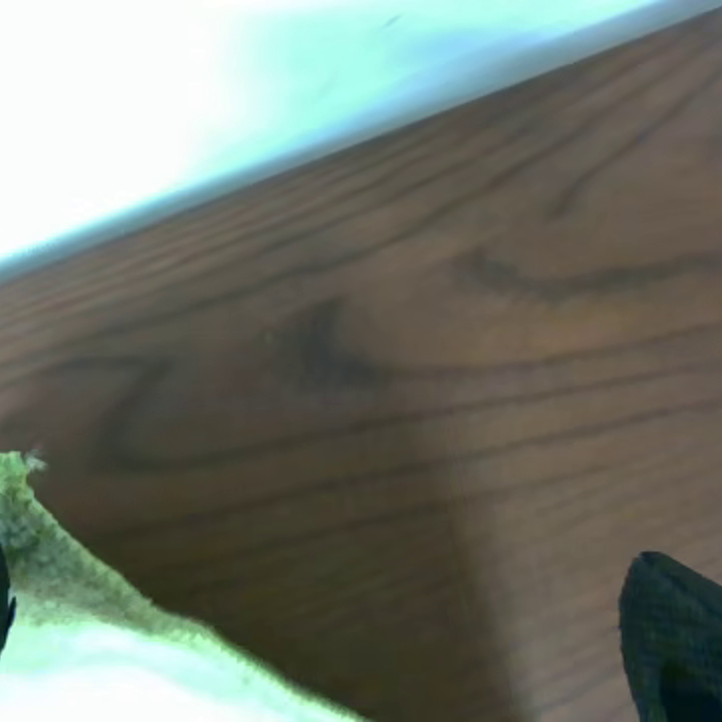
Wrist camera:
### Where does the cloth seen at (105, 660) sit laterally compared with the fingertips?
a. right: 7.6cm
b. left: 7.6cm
b. left: 7.6cm

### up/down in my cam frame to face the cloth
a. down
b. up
a. down

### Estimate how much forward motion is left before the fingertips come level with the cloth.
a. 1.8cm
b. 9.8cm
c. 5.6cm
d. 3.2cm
b. 9.8cm

